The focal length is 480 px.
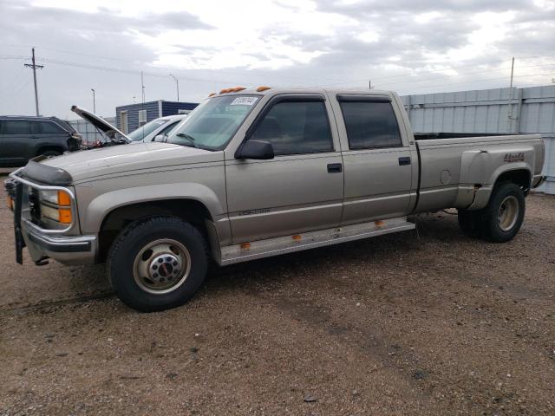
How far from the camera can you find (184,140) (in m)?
4.84

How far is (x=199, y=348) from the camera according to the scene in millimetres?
3582

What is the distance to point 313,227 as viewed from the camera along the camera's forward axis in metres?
4.99

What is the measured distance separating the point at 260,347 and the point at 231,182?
58.7 inches

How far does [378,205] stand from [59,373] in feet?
11.6

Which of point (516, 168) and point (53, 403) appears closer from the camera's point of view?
point (53, 403)

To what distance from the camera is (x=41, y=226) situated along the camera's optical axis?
13.4 feet

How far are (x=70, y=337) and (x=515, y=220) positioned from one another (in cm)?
575

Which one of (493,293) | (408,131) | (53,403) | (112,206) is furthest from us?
(408,131)

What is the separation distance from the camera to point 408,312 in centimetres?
425

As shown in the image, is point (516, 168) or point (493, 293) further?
point (516, 168)

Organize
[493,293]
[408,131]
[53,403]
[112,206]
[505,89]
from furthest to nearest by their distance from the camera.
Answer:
1. [505,89]
2. [408,131]
3. [493,293]
4. [112,206]
5. [53,403]

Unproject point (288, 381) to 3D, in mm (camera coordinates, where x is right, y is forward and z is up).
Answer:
(71, 3156, -1136)

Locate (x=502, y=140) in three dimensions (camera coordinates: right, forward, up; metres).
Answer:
(2.94, 6.30, 0.88)

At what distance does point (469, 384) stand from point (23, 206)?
3.88m

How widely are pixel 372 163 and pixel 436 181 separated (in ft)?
3.48

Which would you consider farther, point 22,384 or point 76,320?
point 76,320

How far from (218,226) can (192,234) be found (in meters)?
0.25

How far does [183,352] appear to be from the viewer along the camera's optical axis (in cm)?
353

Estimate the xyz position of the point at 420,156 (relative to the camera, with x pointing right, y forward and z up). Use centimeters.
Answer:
(165, 558, 60)

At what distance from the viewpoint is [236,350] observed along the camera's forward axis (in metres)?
3.56

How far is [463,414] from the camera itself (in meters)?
2.84

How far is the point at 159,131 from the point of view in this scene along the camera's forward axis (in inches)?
356
